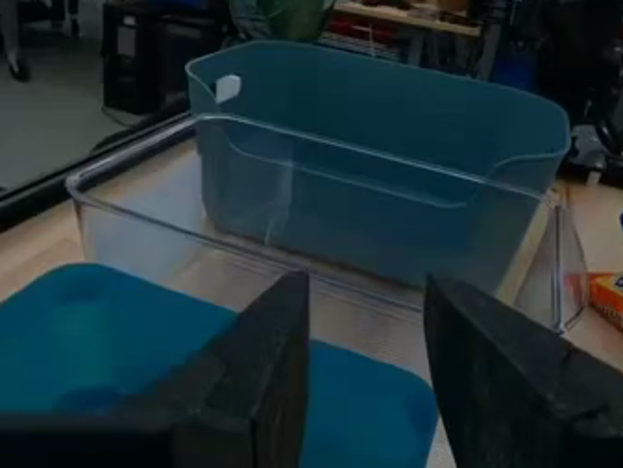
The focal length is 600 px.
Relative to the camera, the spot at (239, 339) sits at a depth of 7.8 cm.
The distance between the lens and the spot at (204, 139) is 41.8 cm.
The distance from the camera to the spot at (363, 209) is 40.1 cm.
